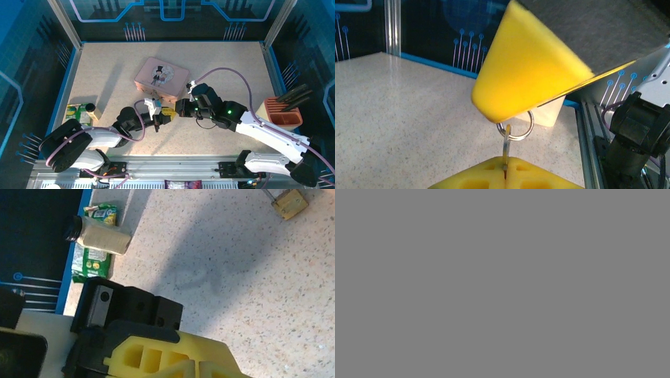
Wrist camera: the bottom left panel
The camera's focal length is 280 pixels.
Please find the distance between the padlock at pixel column 279, row 194 and the gripper's fingertips. (Unit: cm)

25.4 cm

